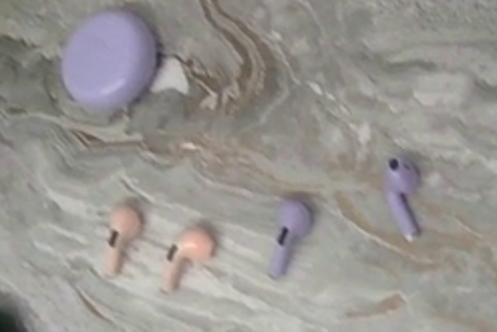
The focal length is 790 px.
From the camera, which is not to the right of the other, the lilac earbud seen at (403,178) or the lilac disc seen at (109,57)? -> the lilac disc
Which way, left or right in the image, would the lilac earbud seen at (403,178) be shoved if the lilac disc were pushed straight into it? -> right
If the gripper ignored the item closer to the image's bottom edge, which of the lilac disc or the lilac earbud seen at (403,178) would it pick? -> the lilac disc
